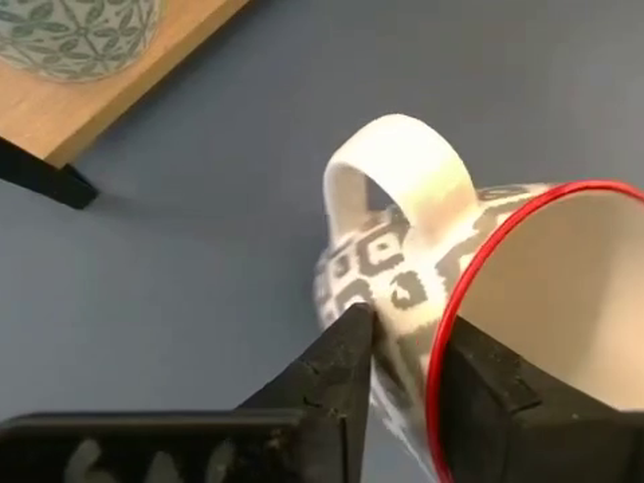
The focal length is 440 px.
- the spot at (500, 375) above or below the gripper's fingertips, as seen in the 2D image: below
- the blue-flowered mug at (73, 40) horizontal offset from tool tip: left by 9 cm
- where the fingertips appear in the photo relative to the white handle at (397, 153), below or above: below
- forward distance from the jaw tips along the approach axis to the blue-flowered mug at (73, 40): 4 cm
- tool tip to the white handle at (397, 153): 4 cm
